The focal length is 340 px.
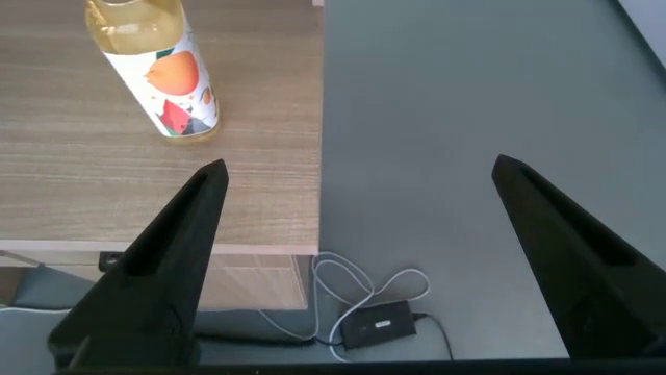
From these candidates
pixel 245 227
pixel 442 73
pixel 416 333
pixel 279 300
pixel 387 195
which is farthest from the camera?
pixel 442 73

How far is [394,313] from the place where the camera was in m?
0.947

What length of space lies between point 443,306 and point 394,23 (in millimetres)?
1254

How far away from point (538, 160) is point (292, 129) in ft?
3.973

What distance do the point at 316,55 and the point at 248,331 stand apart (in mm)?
787

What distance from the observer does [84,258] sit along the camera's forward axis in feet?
1.321

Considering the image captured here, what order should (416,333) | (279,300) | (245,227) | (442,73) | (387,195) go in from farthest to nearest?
(442,73) > (387,195) > (416,333) > (279,300) > (245,227)

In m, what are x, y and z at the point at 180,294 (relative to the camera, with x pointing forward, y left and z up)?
(0.078, 0.035, -0.025)

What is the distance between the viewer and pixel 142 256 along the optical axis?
7.5cm

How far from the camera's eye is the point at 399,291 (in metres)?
1.025

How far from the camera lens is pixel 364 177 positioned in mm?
1212

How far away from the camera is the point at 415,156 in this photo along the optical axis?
126.1 cm

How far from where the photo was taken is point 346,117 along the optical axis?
1331mm

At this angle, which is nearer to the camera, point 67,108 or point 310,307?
point 67,108

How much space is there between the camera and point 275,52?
0.422 meters

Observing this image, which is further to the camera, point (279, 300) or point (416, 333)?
point (416, 333)

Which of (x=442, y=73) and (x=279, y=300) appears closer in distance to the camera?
(x=279, y=300)

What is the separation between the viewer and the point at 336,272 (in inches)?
41.00

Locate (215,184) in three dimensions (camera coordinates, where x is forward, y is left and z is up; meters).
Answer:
(0.101, 0.035, 0.000)

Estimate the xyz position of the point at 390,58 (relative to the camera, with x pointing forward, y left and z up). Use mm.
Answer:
(1482, -247, 544)

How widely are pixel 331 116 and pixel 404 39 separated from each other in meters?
0.551

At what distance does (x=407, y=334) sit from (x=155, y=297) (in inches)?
38.10

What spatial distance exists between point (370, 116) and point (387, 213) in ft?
1.333
